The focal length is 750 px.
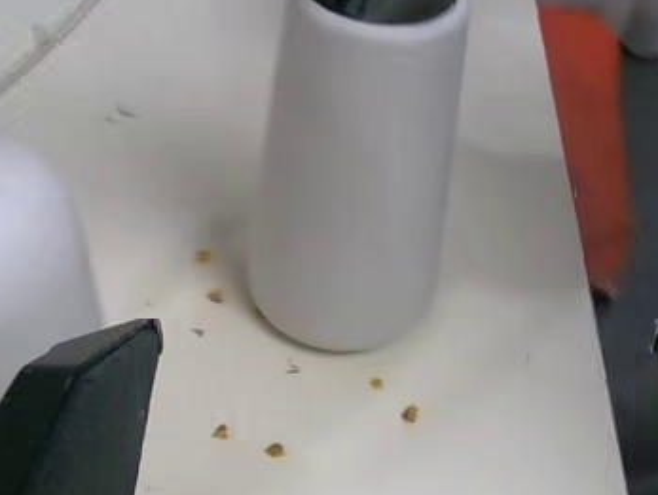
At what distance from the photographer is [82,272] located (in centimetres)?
24.5

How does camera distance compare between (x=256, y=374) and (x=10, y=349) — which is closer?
(x=10, y=349)

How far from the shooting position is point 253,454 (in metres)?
0.277

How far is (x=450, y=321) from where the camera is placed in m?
0.326

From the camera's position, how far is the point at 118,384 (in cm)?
8.7

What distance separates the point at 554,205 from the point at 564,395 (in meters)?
0.116

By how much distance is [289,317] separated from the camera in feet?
0.995

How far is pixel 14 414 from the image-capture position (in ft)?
0.235

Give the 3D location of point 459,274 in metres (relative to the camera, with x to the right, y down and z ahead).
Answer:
(0.061, 0.012, 0.345)

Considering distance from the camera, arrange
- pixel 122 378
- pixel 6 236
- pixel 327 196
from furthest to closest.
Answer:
pixel 327 196 > pixel 6 236 > pixel 122 378

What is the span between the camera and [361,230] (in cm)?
27.5

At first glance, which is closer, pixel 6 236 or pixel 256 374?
pixel 6 236

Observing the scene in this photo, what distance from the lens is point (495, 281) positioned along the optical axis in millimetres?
344

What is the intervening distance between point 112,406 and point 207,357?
22.5 centimetres

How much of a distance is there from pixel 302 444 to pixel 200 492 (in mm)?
42

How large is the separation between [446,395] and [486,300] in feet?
0.183

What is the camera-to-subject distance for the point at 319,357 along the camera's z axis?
30.9cm

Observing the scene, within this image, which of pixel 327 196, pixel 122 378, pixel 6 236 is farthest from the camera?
pixel 327 196

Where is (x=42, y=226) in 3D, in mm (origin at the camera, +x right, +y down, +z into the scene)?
(-82, -6, 215)

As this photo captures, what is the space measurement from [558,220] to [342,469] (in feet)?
0.578

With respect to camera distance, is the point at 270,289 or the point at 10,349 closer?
the point at 10,349

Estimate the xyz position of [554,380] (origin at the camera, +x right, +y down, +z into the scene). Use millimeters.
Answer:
(94, 55, 307)

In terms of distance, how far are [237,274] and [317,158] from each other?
0.097 metres
